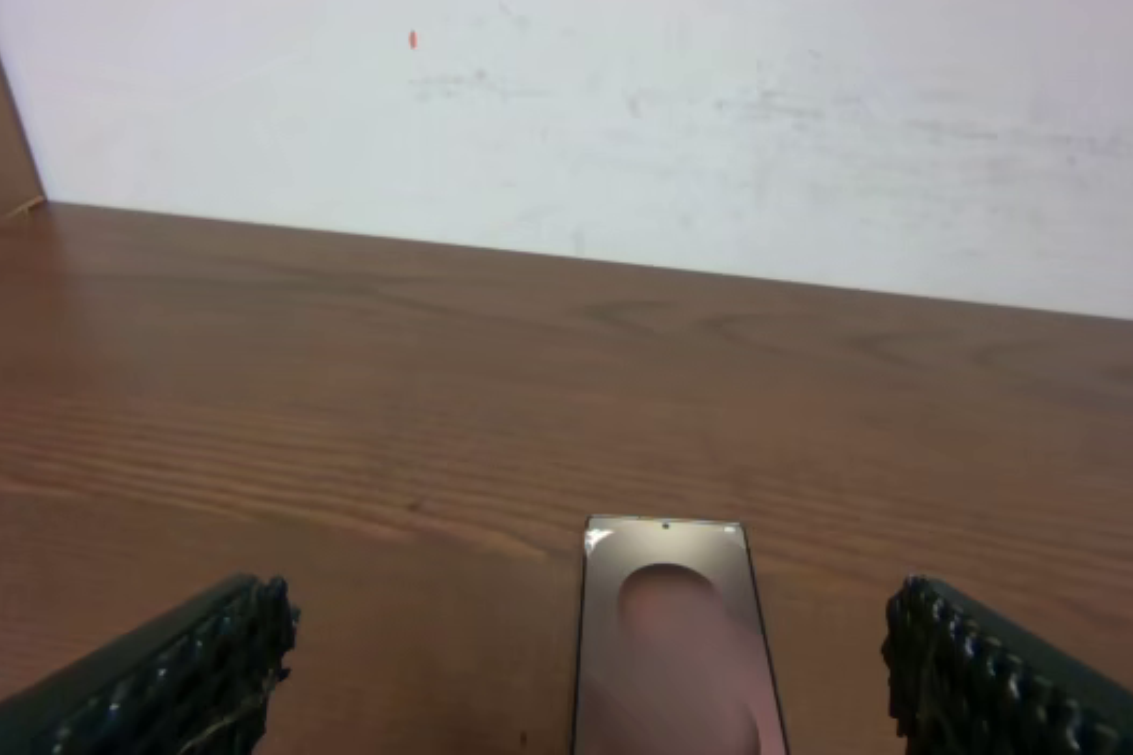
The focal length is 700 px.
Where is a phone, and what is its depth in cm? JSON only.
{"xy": [678, 697], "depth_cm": 26.5}
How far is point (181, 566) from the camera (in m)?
0.297
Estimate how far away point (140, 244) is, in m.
0.570
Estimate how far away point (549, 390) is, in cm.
43.7
